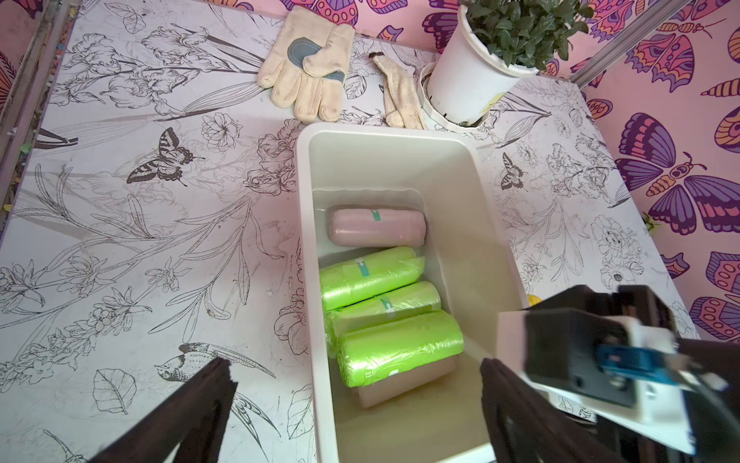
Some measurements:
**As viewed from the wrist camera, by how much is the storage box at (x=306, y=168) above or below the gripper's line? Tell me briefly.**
Looks like 2.5 cm up.

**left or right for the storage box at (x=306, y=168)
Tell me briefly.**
From what I can see, left.

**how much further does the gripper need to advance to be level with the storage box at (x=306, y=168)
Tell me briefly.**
The storage box at (x=306, y=168) is 17.5 cm ahead.

